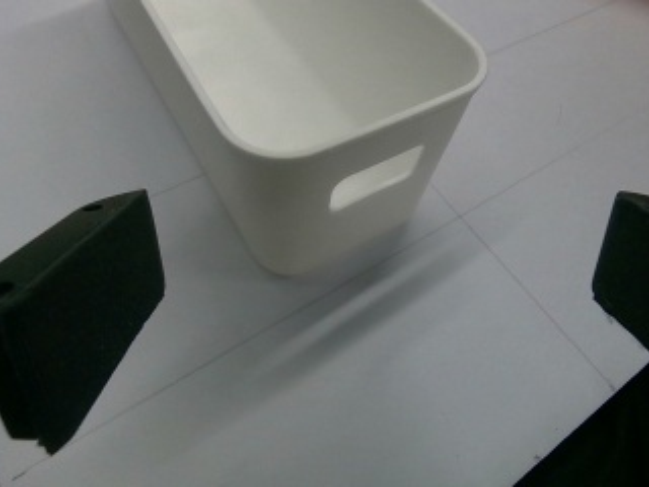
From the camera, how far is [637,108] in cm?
28.0

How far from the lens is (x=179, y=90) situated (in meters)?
0.17

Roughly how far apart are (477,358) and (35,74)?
295 millimetres

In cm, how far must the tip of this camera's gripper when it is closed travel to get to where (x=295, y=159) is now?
3.3

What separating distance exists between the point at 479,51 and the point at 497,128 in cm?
12.4

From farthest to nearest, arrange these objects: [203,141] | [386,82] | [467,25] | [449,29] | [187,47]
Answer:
[467,25] → [187,47] → [386,82] → [203,141] → [449,29]

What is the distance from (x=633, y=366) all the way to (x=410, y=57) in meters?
0.17

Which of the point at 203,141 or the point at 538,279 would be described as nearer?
the point at 203,141

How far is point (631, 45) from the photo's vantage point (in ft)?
1.03

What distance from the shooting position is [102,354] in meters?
0.07

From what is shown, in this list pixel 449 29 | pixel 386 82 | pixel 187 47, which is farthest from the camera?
pixel 187 47

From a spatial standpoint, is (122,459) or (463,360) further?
(463,360)

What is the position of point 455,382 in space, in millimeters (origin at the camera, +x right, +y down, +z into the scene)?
(57, 60, 187)

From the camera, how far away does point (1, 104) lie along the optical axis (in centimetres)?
25.7

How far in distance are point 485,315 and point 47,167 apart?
235 mm

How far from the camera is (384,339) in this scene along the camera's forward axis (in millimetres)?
196

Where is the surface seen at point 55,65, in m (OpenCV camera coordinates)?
(-0.163, -0.108, 0.275)

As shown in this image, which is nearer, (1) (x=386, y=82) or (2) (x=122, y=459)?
(2) (x=122, y=459)

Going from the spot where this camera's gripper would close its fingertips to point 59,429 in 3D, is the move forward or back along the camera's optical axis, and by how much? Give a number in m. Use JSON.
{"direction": "back", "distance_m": 0.044}

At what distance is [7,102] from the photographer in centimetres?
25.8

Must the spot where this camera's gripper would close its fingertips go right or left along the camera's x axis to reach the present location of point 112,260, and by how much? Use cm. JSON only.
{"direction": "left", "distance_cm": 4.6}

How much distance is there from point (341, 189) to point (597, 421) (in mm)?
160

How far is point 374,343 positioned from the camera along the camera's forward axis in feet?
0.64

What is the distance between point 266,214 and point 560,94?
23.5 centimetres

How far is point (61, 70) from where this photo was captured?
0.897 ft

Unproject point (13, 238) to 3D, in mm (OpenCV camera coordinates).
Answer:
(-146, -2, 215)

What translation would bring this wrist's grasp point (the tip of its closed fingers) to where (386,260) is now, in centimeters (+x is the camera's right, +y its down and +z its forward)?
(2.0, 1.3, 10.9)
